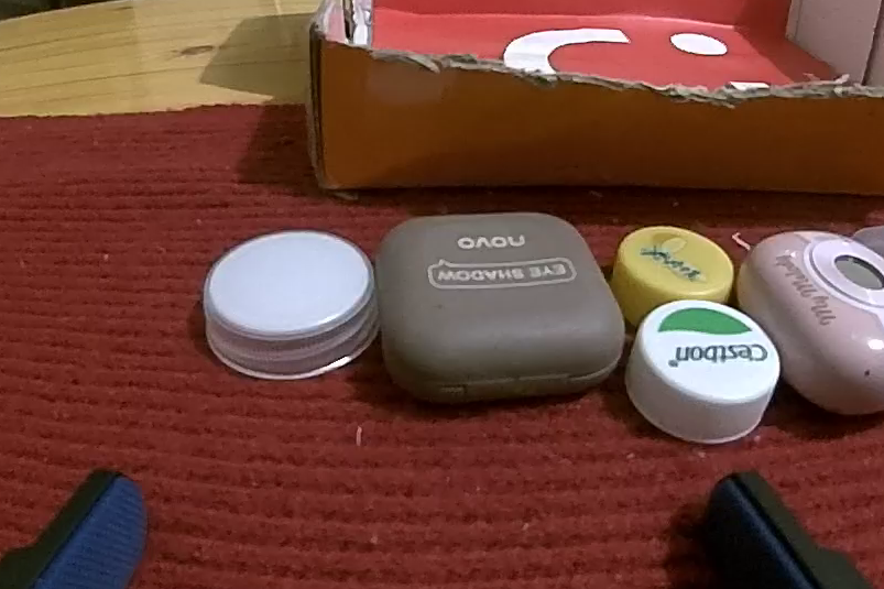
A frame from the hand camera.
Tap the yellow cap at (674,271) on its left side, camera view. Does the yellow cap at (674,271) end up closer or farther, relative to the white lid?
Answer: Farther
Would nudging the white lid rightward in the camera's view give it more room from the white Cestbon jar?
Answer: No
